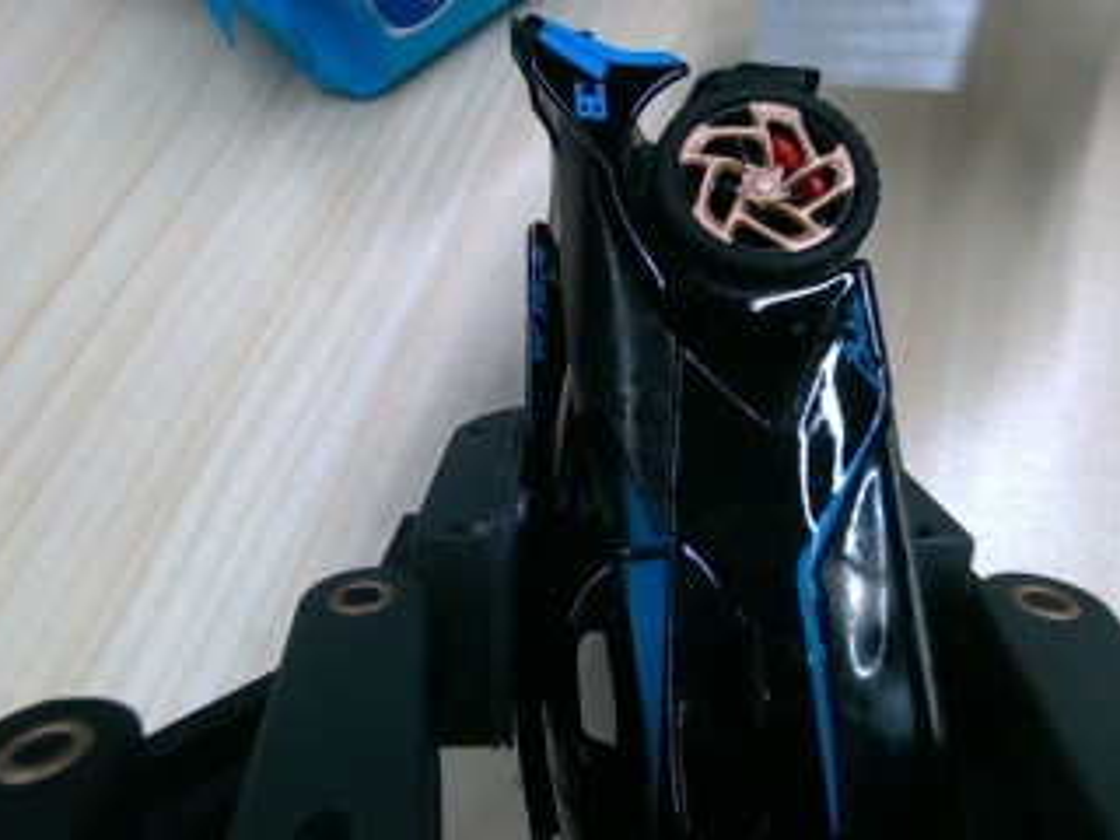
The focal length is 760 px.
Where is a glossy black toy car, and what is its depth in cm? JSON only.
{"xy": [729, 705], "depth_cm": 6.6}
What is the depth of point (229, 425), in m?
0.15
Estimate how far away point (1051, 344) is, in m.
0.14
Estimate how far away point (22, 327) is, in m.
0.16
